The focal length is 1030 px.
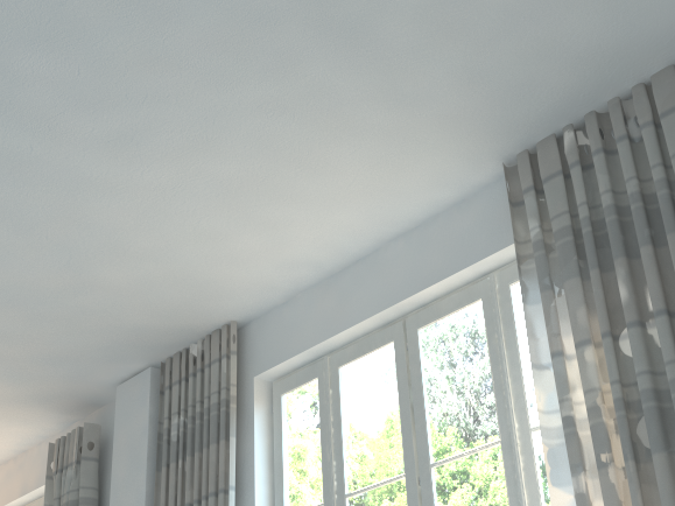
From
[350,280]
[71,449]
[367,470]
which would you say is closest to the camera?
[367,470]

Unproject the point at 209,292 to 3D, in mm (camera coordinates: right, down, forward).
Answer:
(-627, 190, 5063)

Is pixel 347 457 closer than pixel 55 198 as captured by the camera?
No

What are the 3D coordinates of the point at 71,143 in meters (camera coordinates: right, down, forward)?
(-1.00, -0.41, 3.88)

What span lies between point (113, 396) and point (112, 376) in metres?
0.34

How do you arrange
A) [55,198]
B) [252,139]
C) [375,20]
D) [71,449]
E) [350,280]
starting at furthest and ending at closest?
[71,449] > [350,280] > [55,198] > [252,139] > [375,20]

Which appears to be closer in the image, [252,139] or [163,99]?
[163,99]

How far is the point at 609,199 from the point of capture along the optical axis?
3679 millimetres

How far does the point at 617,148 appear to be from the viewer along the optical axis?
3.80 metres

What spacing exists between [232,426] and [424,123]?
2.01 metres

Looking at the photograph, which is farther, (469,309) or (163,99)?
(469,309)

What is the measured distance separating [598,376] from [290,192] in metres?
1.47

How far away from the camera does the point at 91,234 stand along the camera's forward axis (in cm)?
451

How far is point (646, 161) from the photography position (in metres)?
3.68

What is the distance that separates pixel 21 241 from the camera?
453cm

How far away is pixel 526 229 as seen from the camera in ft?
13.2

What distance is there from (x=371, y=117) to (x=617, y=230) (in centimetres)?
97

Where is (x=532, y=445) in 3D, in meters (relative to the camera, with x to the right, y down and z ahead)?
(0.73, 0.72, 3.89)

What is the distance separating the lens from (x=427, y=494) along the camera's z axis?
4.23 meters

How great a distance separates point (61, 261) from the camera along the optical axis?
4.71m

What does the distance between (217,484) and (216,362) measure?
2.08ft

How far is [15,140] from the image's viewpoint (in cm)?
384

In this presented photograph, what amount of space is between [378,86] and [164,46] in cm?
77
